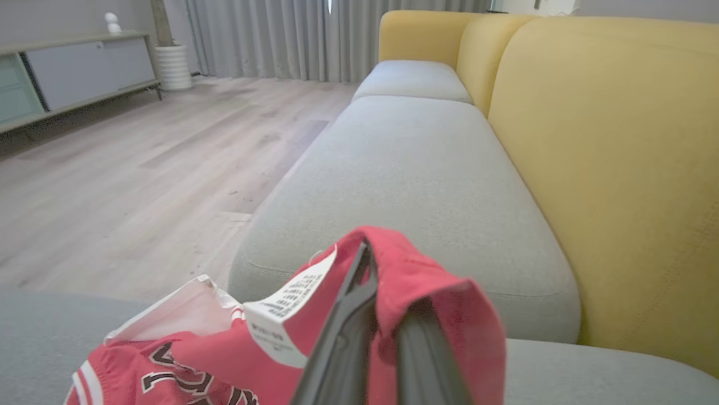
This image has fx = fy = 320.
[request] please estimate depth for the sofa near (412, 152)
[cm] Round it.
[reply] 80cm or so.
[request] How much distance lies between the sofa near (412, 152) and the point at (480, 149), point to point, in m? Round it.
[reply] 0.21m or so.
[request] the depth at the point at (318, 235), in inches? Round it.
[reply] I'd estimate 21in.
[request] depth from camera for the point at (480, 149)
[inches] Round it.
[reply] Close to 34in.
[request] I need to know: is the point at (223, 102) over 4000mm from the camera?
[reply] No.
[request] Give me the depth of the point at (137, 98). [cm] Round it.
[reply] Roughly 274cm from the viewpoint.
